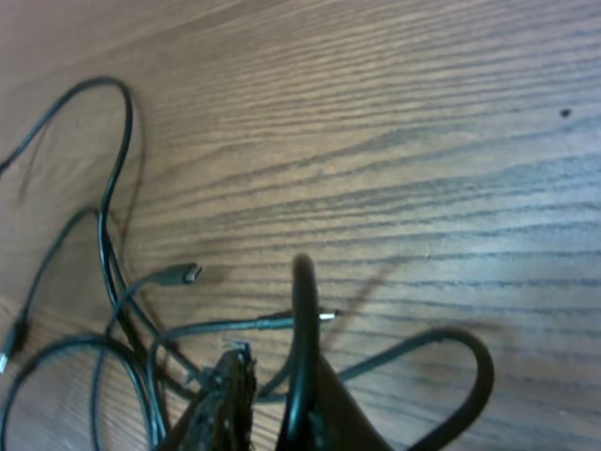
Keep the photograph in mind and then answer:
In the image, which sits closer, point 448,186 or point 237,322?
point 448,186

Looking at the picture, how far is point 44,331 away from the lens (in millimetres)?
304

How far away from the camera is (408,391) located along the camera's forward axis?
163 millimetres

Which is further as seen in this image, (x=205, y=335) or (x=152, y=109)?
(x=152, y=109)

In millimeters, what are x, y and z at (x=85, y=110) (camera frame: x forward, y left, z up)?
(322, 175, 93)

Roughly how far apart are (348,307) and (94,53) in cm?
30.2

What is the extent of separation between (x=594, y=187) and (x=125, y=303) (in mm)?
251

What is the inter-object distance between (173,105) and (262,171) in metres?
0.093

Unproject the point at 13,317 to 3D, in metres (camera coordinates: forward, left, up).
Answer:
(0.332, 0.244, -0.078)

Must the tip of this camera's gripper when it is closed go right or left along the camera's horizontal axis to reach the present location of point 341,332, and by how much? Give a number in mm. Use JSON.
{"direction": "right", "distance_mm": 22}

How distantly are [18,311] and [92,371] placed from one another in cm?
11.8

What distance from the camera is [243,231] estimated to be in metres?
0.218

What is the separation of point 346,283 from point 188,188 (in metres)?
0.119

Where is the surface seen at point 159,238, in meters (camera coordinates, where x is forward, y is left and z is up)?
(0.252, 0.089, -0.008)

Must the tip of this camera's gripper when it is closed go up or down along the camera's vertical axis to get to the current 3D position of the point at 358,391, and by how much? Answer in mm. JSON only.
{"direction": "down", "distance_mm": 36}

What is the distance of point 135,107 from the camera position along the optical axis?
11.26 inches

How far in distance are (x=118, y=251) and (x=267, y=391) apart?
0.146m

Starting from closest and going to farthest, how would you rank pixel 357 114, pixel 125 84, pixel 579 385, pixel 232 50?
1. pixel 579 385
2. pixel 357 114
3. pixel 232 50
4. pixel 125 84

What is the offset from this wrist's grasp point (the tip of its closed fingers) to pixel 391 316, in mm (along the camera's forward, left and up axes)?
(76, -42, -3)

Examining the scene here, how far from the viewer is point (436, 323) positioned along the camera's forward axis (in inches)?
6.35

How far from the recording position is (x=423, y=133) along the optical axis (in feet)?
0.576

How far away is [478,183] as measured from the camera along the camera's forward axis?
6.34 inches

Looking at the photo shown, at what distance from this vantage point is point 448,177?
167 mm

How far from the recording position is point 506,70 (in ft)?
0.533

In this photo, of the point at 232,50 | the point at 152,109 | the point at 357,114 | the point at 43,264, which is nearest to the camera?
the point at 357,114

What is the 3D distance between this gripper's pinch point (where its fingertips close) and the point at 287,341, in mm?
101

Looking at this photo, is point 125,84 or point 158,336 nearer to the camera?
point 158,336
